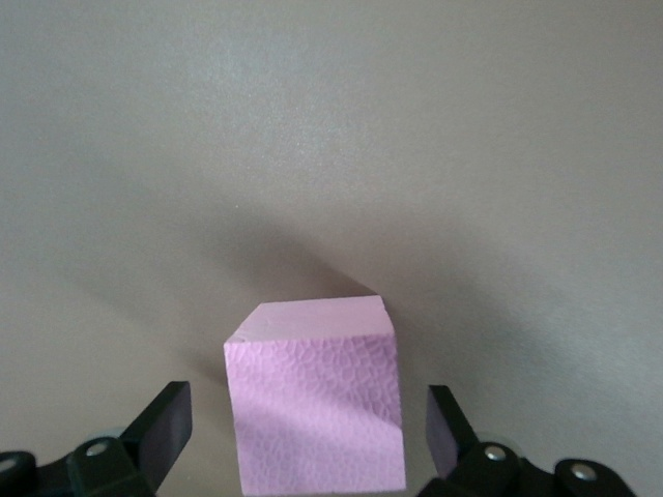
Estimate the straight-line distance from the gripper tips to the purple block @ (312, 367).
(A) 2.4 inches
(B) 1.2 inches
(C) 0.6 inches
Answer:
(B) 1.2 inches
